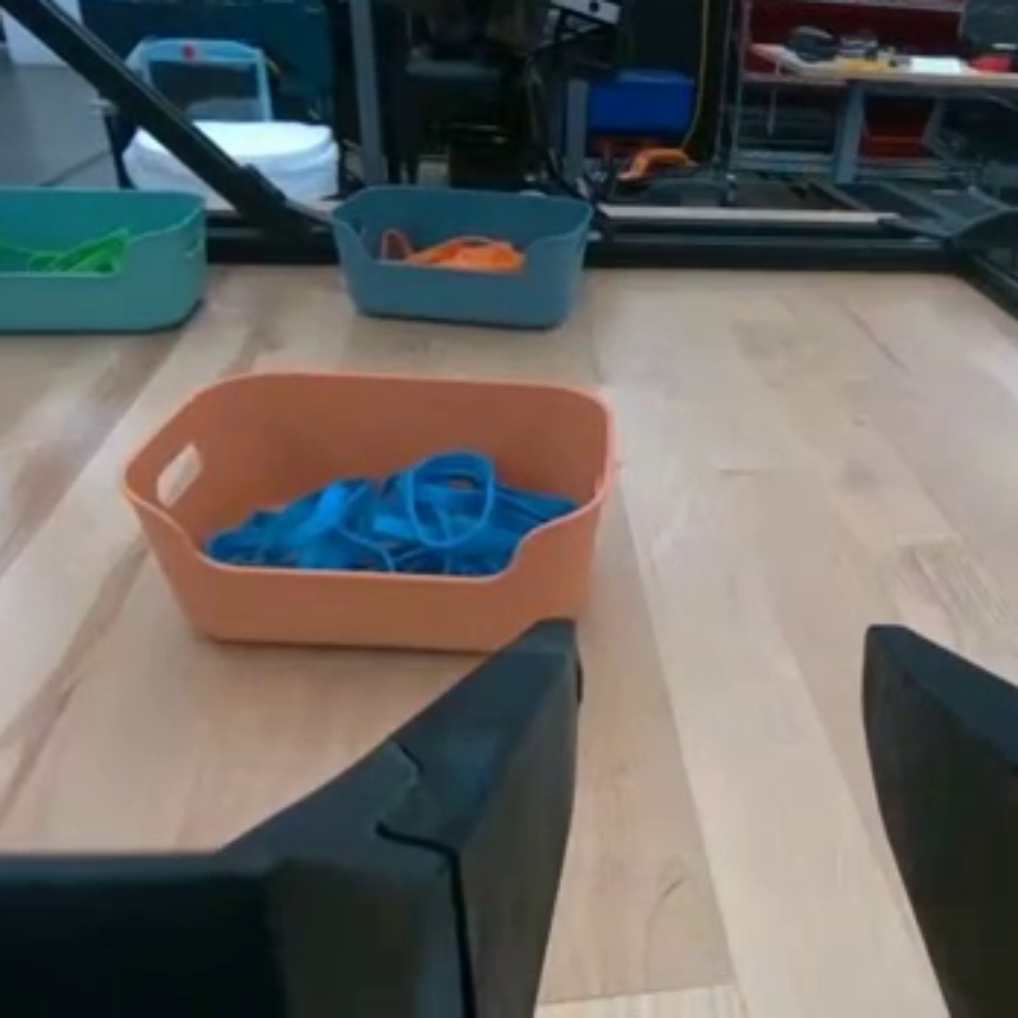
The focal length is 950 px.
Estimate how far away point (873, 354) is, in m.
0.580
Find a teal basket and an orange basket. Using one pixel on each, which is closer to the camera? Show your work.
Teal basket: pixel (523, 301), depth ≈ 57.0 cm
Orange basket: pixel (275, 433), depth ≈ 36.8 cm
Depths: 36.8 < 57.0
Answer: orange basket
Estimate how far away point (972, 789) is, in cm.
8.0
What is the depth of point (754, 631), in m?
0.339
